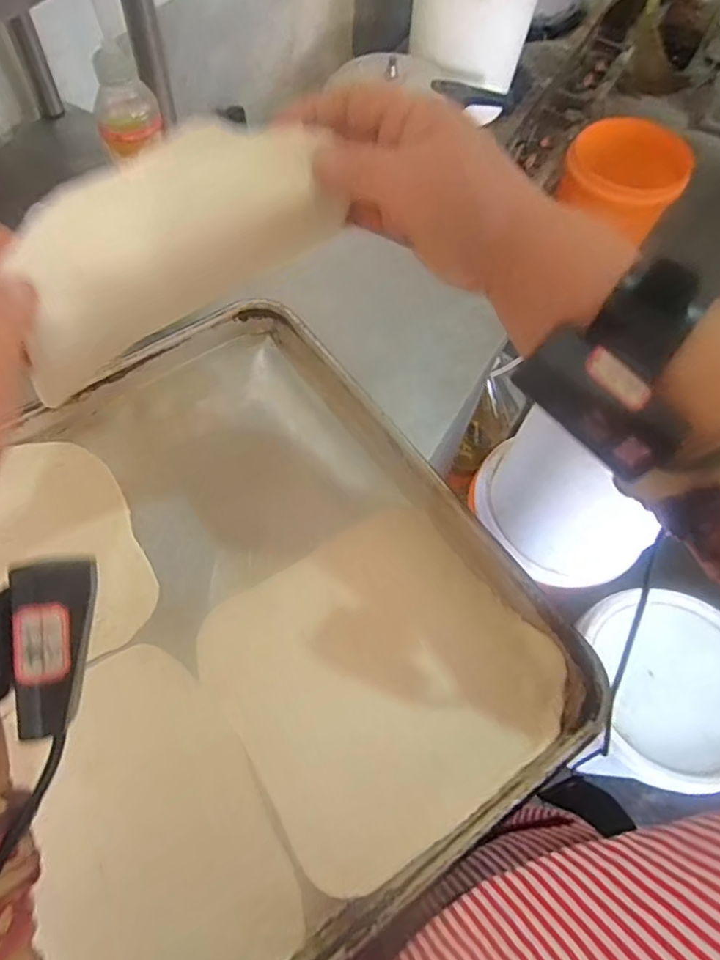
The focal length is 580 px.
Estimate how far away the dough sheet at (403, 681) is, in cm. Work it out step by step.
Edge pixels: (270, 802), (552, 639)
True size ~ 20.9 cm
Size in pixels = sqrt((552 - 270)**2 + (802 - 639)**2) = 326 px
Depth = focal length * true size / size in pixels = 580 * 20.9 / 326 = 37.2 cm
